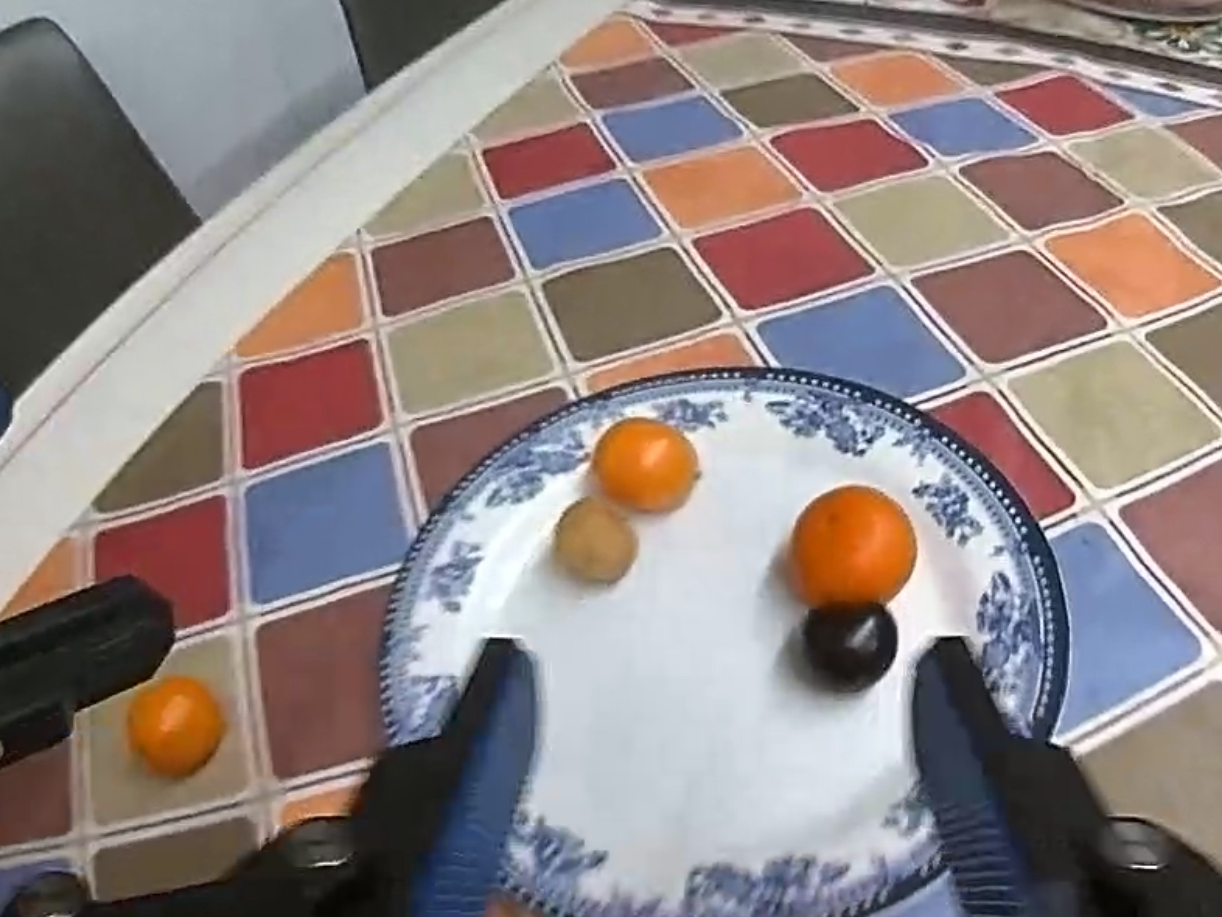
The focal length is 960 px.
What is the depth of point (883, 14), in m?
0.669
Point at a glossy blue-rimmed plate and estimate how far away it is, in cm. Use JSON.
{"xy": [705, 802], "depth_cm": 26.1}
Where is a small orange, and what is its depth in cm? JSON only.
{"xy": [851, 550], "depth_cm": 28.8}
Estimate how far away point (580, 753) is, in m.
0.274
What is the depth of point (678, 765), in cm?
27.0
